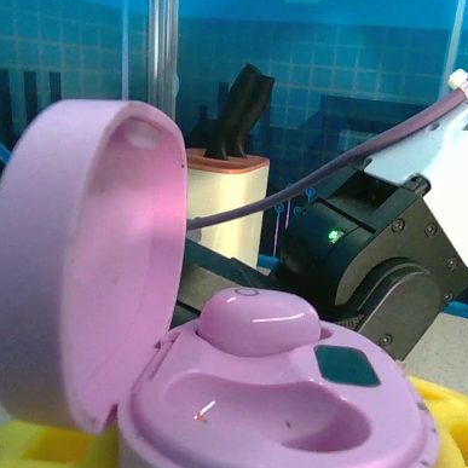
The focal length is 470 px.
The estimated depth of the charging case from the camera is 5.9 cm.
The object referred to as the seated earbud is roughly 2.0 cm long.
